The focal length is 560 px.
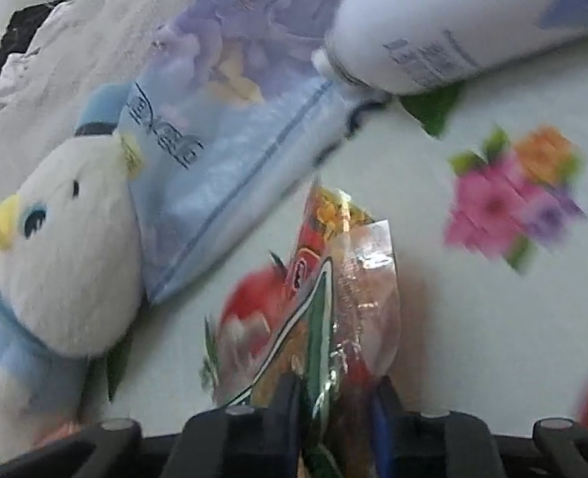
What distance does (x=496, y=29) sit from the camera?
0.181m

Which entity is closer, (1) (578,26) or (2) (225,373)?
(1) (578,26)

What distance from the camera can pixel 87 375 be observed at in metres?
0.371

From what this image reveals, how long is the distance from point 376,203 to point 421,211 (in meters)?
0.025

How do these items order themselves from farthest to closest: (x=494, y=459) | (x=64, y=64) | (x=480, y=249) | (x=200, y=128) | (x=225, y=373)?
(x=64, y=64), (x=200, y=128), (x=225, y=373), (x=480, y=249), (x=494, y=459)

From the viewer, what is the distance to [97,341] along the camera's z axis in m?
0.313

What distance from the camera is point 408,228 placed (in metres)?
0.212

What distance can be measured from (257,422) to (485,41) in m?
0.157

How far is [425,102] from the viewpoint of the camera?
23.6 centimetres

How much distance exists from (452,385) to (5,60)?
185.4 centimetres

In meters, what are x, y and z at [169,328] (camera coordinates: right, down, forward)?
(-0.072, 0.051, 0.314)

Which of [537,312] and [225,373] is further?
[225,373]

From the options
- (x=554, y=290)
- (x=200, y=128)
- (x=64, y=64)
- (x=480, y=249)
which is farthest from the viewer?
(x=64, y=64)

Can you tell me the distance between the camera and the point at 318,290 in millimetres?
153

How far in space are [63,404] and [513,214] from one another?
0.956 ft

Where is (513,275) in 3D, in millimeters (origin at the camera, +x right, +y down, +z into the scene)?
(70, 11, 169)

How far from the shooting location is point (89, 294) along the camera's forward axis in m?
0.293

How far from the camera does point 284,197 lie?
0.928 feet

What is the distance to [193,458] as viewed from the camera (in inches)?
3.13

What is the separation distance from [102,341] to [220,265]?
9.1cm

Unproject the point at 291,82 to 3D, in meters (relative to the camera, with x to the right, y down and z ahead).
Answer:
(-0.002, -0.081, 0.280)

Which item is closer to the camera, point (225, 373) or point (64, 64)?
point (225, 373)
